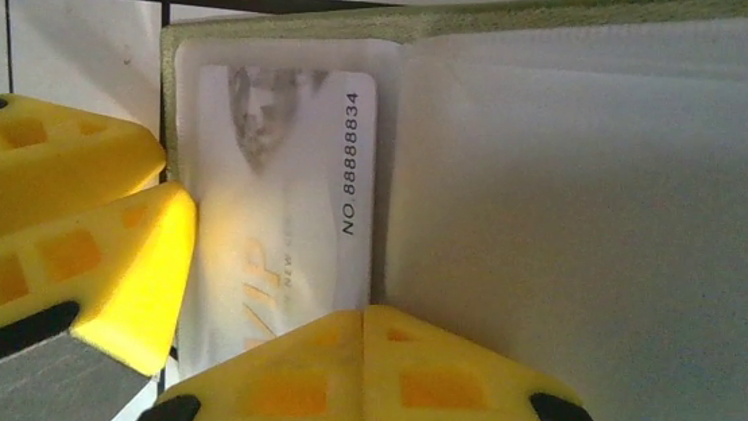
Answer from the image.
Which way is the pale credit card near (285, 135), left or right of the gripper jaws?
Left
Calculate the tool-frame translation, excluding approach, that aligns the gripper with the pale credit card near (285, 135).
1.5 centimetres to the left / 2.6 centimetres up
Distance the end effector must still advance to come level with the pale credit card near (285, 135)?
~2.8 centimetres
